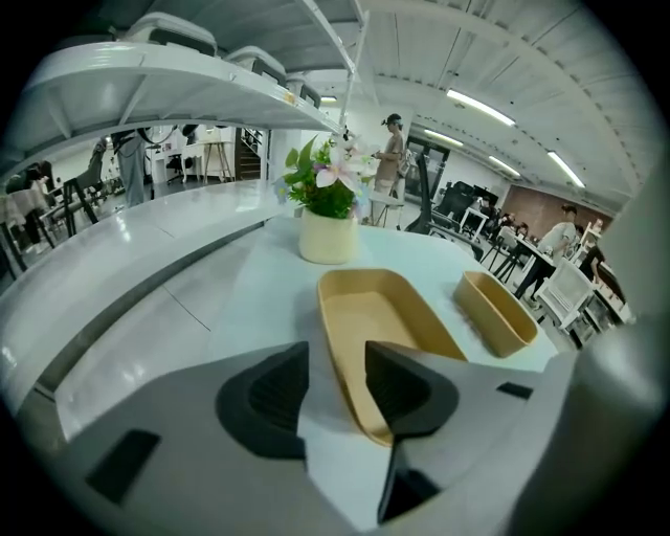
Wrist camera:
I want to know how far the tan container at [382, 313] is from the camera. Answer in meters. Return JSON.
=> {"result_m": 0.158}
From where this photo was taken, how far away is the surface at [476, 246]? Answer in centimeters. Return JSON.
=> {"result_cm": 64.3}
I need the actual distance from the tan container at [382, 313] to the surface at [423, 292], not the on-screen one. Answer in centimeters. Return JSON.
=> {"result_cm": 12.6}
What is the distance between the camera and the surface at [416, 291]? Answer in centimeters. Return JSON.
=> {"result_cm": 15.9}
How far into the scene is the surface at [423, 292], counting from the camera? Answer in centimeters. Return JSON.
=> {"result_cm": 24.0}
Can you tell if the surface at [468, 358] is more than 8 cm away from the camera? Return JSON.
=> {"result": true}
